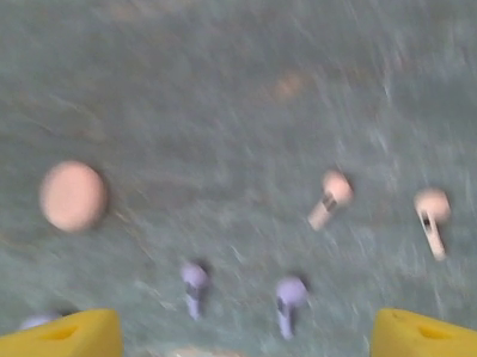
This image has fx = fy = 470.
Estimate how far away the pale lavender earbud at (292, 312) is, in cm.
26.2
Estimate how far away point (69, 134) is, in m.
0.370
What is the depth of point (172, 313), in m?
0.300
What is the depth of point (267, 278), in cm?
27.8
